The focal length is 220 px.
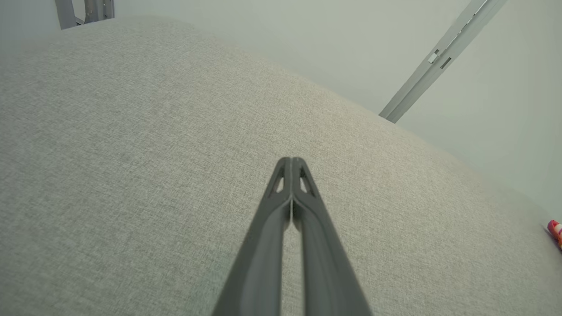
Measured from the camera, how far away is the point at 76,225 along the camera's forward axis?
0.133 metres

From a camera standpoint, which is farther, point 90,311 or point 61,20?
point 61,20

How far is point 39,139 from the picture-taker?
0.506 feet

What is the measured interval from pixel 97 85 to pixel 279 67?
275 millimetres

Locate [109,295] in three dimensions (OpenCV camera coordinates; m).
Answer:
(-0.097, 0.079, 0.122)

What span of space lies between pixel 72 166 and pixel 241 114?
157 mm

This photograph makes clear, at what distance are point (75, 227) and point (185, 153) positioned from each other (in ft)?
0.291

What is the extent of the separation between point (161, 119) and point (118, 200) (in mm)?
87

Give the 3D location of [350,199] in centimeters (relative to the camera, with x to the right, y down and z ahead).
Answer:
(7.3, 4.3, 23.1)

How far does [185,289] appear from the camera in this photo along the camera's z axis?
5.38 inches

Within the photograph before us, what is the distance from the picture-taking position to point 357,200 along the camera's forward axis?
233 mm

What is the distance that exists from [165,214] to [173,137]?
75 mm

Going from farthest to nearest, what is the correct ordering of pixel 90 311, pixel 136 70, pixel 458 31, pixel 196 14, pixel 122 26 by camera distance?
pixel 196 14 → pixel 458 31 → pixel 122 26 → pixel 136 70 → pixel 90 311

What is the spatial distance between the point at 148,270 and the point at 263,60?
35.5 cm

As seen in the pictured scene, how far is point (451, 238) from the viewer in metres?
0.251

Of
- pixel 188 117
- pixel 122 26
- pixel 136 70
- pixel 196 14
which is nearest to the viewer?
pixel 188 117

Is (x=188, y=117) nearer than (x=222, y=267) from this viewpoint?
No

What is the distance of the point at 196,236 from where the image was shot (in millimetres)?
156

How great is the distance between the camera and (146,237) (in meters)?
0.144

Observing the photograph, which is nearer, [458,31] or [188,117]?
[188,117]

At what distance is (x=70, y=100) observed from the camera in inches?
7.27

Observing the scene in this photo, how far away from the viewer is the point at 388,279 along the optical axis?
189mm

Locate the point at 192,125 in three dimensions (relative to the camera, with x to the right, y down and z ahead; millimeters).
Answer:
(-87, -33, 216)
